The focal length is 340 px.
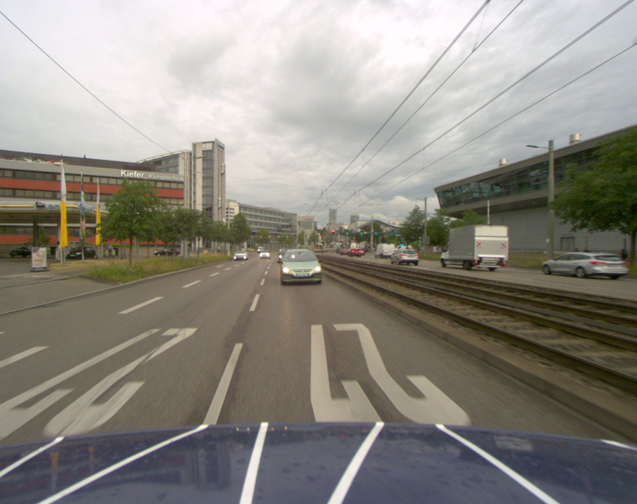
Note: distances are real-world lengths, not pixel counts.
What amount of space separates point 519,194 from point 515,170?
414cm

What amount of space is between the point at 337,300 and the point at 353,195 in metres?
25.3

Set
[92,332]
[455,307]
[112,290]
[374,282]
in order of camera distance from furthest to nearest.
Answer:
[374,282]
[112,290]
[455,307]
[92,332]

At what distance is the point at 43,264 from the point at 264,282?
1517cm

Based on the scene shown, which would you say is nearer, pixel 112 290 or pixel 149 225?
pixel 112 290

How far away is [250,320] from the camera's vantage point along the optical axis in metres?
7.92

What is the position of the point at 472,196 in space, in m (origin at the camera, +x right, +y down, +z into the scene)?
(30.29, -11.34, 75.79)

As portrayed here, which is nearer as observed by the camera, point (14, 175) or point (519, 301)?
point (519, 301)

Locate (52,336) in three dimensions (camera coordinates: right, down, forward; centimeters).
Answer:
(-553, 175, 626)

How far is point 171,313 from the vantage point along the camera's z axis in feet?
29.1

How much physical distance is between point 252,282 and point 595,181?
27343 millimetres

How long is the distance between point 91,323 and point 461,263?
2709cm

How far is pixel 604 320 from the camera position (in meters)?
9.06

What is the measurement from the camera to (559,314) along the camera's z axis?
9063 mm

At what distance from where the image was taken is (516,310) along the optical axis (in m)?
9.47

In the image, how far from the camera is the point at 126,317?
8209 mm

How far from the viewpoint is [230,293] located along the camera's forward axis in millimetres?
12835

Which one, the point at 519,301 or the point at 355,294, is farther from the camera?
the point at 355,294

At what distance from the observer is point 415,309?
917 centimetres

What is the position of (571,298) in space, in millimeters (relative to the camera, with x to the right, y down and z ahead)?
(7539, 1403, 11868)

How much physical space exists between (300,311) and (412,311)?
2.84m

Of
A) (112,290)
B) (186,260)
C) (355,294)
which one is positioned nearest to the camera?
(355,294)

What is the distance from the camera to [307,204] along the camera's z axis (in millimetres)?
33284
